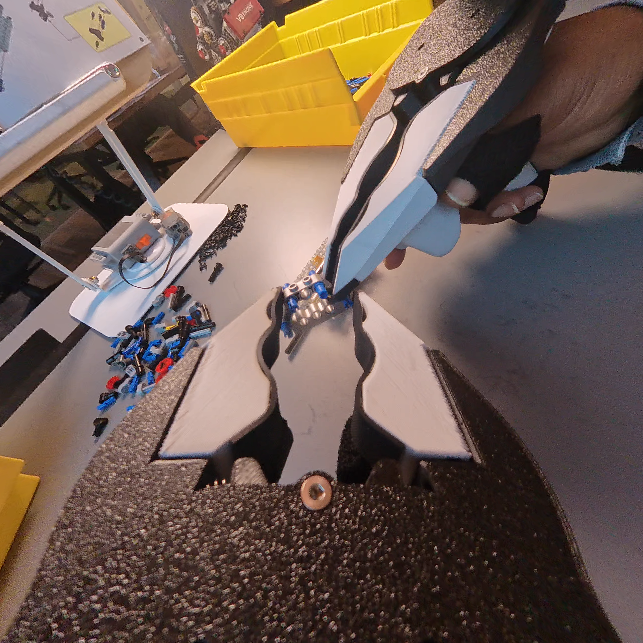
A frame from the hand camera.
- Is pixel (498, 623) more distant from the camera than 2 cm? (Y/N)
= Y.
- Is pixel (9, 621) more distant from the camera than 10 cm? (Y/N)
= Y.
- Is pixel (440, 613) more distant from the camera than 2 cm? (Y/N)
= Y.
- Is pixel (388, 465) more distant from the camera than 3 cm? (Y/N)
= Y.
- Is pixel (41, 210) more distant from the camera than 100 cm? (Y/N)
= Y.
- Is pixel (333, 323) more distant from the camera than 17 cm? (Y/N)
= Y.
